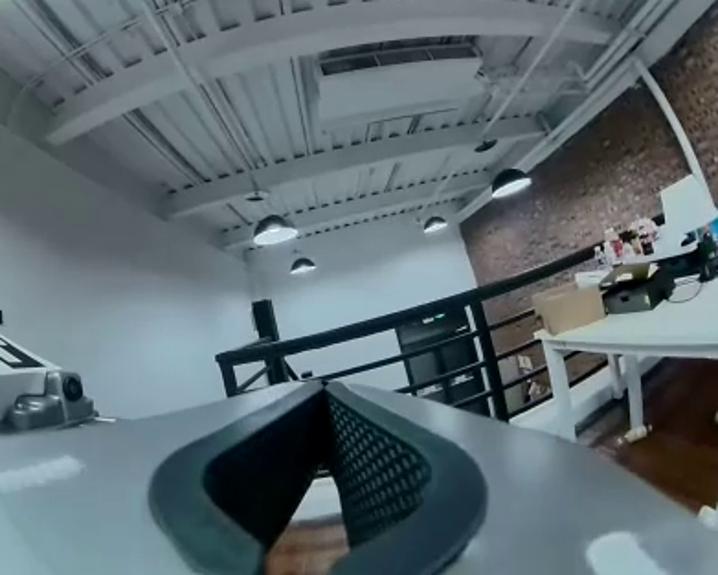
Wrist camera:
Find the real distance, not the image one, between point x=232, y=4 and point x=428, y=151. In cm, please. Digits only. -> 285
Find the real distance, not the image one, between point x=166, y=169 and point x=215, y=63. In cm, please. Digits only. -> 189
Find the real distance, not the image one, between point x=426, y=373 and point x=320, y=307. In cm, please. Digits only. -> 331
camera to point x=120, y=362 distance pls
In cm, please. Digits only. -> 196
